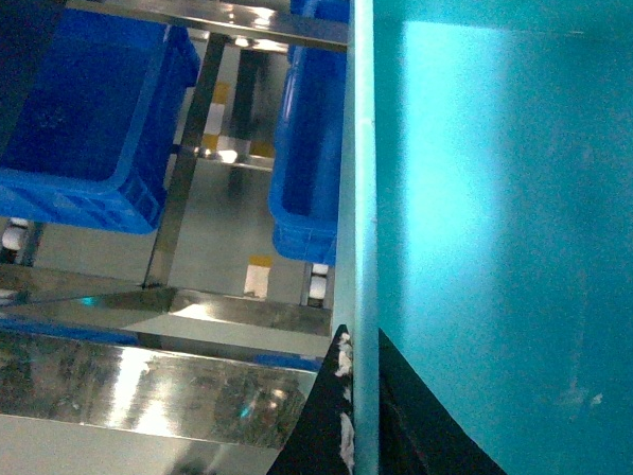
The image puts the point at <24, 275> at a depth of 22.8 in.
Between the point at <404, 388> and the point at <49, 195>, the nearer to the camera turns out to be the point at <404, 388>.
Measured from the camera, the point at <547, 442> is 6.8 in away.
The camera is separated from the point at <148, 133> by 19.6 in.
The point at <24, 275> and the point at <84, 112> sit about 9.7 in from each other.
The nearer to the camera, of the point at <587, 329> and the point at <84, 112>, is the point at <587, 329>.
